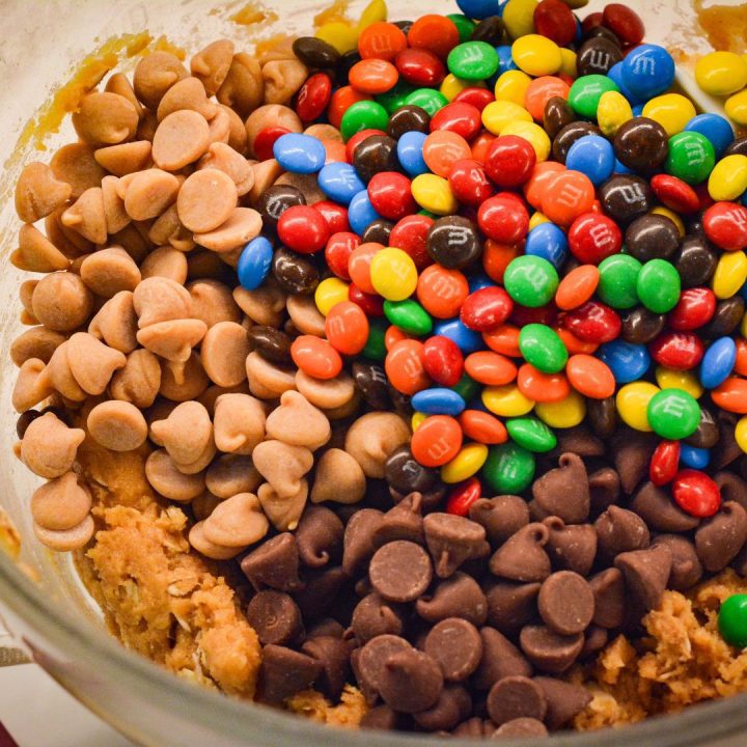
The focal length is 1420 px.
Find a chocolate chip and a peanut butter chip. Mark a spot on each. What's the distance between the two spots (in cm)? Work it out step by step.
Chocolate chip: pixel (454, 601), depth ~ 22.1 cm
Peanut butter chip: pixel (172, 338), depth ~ 23.3 cm
Offset across the image ~ 6.2 cm
Depth offset = 23.3 - 22.1 = 1.2 cm
Straight-line distance = sqrt(offset across the image**2 + depth offset**2) = sqrt(6.2**2 + 1.2**2) = 6.3 cm
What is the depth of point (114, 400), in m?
0.235
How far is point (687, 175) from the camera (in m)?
0.238
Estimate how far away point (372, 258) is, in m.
0.239
